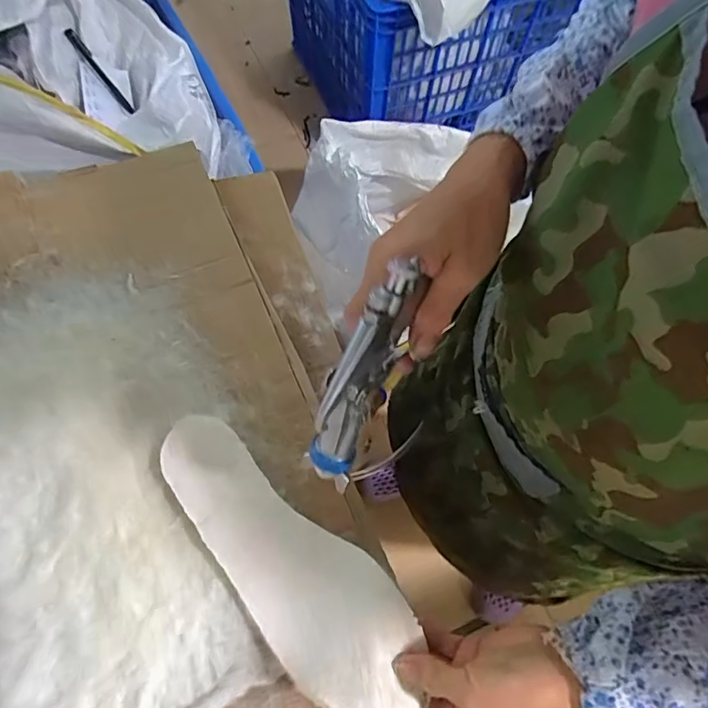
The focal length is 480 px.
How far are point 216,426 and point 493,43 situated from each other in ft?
4.243

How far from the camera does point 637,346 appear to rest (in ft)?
0.671

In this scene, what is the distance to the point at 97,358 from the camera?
0.438m

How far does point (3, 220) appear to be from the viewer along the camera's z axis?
49.8 cm

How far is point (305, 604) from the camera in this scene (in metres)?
0.355

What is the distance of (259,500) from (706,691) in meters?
0.300

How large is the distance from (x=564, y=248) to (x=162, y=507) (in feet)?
1.160

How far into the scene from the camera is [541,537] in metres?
0.450

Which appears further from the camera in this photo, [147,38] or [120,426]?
[147,38]

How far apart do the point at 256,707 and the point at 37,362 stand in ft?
1.155

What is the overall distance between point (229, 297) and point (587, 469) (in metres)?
0.353

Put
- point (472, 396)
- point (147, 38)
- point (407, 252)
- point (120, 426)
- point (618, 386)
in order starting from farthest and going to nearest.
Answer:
point (147, 38)
point (472, 396)
point (120, 426)
point (407, 252)
point (618, 386)

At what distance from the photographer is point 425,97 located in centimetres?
131.8

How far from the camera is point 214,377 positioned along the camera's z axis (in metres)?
0.442

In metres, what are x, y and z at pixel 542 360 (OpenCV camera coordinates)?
(0.108, 0.004, 0.281)

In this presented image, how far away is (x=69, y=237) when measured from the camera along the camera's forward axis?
0.513m

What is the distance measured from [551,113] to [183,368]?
13.88 inches

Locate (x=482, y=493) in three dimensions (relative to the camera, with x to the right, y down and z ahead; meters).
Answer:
(0.129, 0.142, 0.490)

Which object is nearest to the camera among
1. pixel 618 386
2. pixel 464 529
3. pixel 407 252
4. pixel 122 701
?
pixel 618 386

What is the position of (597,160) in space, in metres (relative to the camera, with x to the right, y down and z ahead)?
(0.108, -0.086, 0.218)

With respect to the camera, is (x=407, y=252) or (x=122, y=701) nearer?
(x=407, y=252)

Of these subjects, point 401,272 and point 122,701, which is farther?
point 122,701

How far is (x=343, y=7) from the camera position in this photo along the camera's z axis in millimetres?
1231
